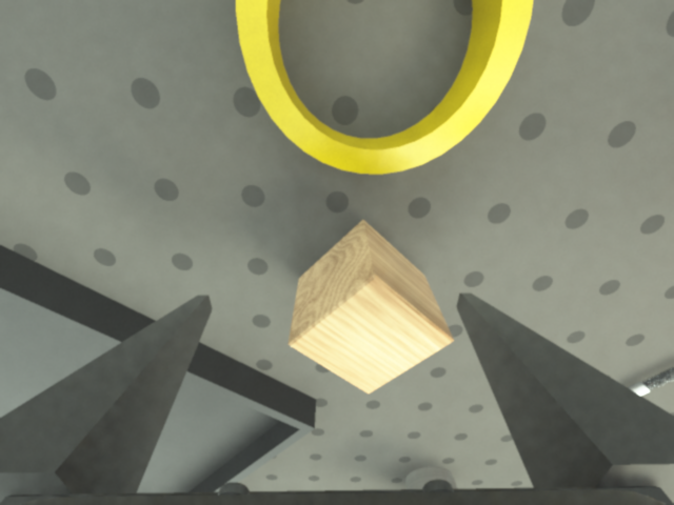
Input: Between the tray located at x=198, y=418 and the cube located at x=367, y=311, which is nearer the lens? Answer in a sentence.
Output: From the camera's viewpoint, the closer of the cube located at x=367, y=311 and the tray located at x=198, y=418 is the cube.
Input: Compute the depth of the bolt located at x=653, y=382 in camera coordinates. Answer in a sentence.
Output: The distance from the camera to the bolt located at x=653, y=382 is 22.1 cm.
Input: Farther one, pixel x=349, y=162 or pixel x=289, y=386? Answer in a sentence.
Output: Ranking pixel x=349, y=162 and pixel x=289, y=386 by depth, the farther comes out as pixel x=289, y=386.
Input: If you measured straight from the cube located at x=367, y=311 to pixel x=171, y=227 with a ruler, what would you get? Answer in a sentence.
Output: The estimated distance from pixel x=171, y=227 to the cube located at x=367, y=311 is 11.4 cm.
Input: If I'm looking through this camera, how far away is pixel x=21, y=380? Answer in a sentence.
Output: Relative to the camera, pixel x=21, y=380 sits at a depth of 21.9 cm.
